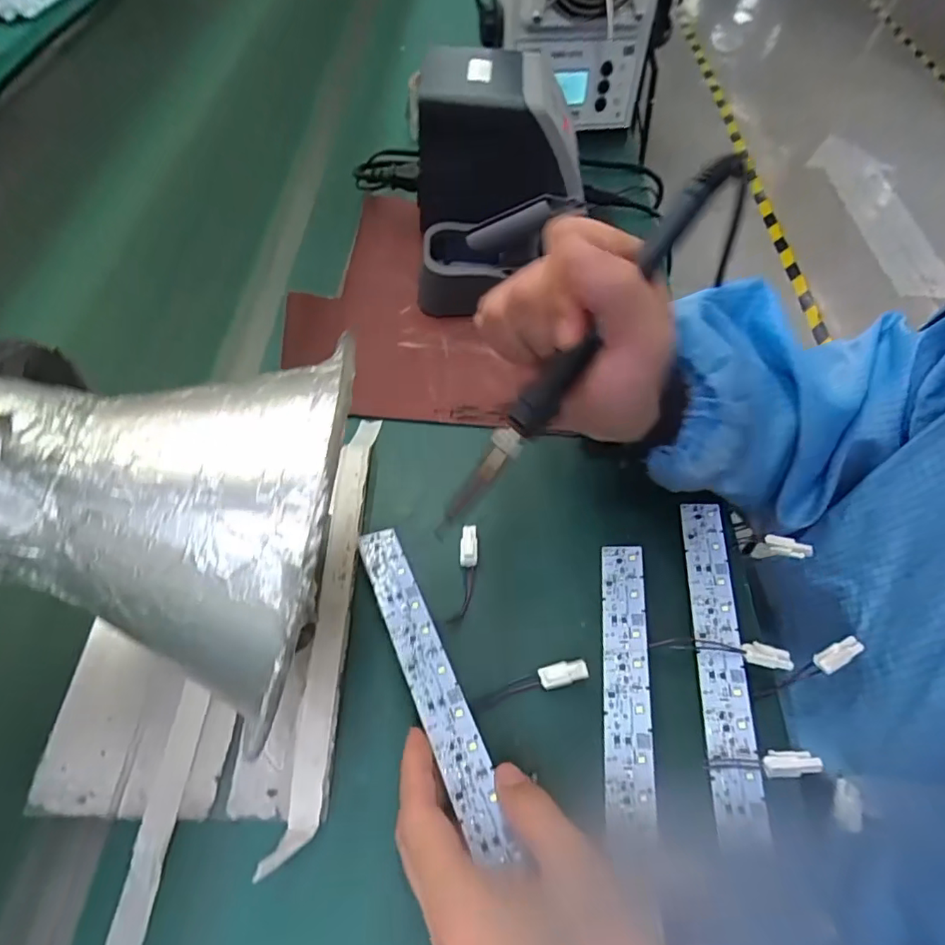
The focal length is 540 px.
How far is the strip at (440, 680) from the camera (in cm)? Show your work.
Opposite edges: (378, 530), (501, 865)
Actual size ~ 18.9 cm
Size in the image = sqrt((501 - 378)**2 + (865 - 530)**2) = 357 px
Depth = focal length * actual size / size in the image = 540 * 18.9 / 357 = 28.6 cm
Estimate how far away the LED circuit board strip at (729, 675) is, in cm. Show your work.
Opposite edges: (695, 504), (744, 843)
Actual size ~ 19.7 cm
Size in the image = sqrt((744 - 695)**2 + (843 - 504)**2) = 343 px
Depth = focal length * actual size / size in the image = 540 * 19.7 / 343 = 31.0 cm
